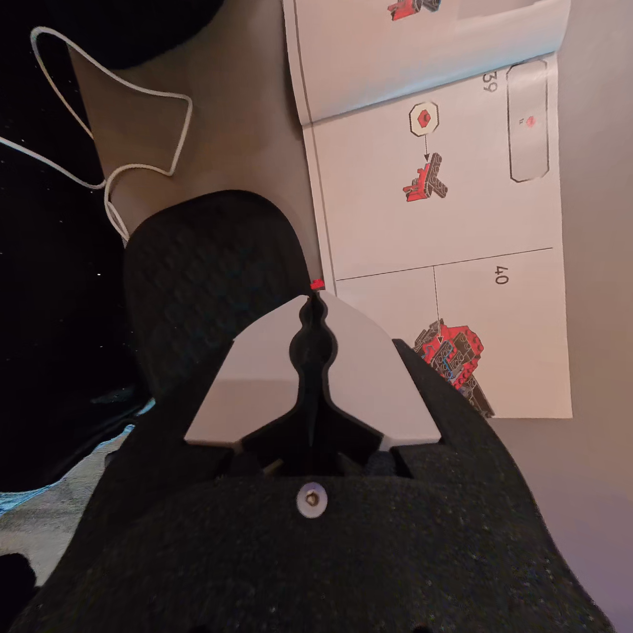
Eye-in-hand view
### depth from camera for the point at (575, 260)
Around 13.9 cm.

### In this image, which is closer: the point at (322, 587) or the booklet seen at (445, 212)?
The point at (322, 587).

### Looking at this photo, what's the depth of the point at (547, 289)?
Around 14.3 cm.

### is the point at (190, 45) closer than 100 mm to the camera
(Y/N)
N.

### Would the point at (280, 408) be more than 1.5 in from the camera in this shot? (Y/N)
Y.

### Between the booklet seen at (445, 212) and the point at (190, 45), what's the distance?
Around 18.6 cm.

